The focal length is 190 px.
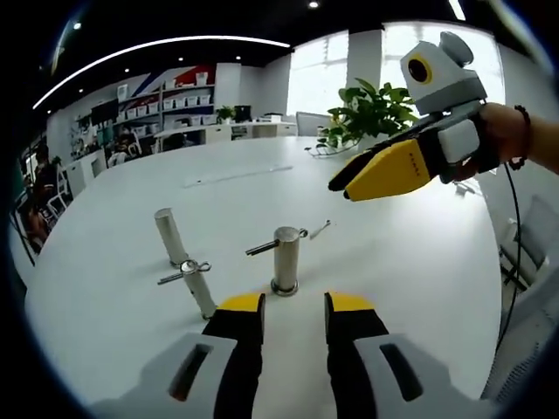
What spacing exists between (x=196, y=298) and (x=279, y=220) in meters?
0.176

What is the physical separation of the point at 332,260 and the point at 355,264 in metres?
0.027

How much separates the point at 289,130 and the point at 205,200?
3.215m

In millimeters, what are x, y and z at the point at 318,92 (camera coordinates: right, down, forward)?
(544, -2391, 3082)

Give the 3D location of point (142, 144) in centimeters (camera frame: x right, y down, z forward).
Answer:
(-381.4, -175.7, 338.3)

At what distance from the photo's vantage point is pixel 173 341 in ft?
0.326

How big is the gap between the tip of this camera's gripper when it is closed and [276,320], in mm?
40

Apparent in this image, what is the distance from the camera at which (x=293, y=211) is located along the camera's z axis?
29.5cm

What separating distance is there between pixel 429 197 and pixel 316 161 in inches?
14.61

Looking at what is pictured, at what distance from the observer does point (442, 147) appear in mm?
72

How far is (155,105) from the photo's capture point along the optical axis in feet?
10.383

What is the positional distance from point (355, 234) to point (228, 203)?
0.209 metres

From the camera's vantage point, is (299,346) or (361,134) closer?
(299,346)

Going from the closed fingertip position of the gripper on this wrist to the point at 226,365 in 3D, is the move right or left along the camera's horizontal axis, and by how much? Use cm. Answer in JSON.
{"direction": "left", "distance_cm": 2.5}

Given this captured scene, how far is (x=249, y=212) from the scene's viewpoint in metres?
0.284

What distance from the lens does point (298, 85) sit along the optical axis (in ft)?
11.436

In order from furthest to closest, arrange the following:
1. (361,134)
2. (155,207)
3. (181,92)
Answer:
(181,92)
(361,134)
(155,207)

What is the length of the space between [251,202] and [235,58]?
19.339 ft

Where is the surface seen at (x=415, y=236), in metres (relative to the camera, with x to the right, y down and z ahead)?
(0.201, 0.039, 0.249)

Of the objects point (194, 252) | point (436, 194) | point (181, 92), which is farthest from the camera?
point (181, 92)

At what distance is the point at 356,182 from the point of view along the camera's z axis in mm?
94

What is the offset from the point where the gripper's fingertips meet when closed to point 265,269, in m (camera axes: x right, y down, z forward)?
(-0.030, 0.001, 0.071)

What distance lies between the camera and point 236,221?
0.259m

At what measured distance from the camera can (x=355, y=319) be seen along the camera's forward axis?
0.244ft

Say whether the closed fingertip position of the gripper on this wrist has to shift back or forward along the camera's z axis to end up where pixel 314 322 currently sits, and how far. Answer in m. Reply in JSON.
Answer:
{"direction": "forward", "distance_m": 0.020}

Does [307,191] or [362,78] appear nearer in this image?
[307,191]

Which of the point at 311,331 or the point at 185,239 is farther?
the point at 185,239
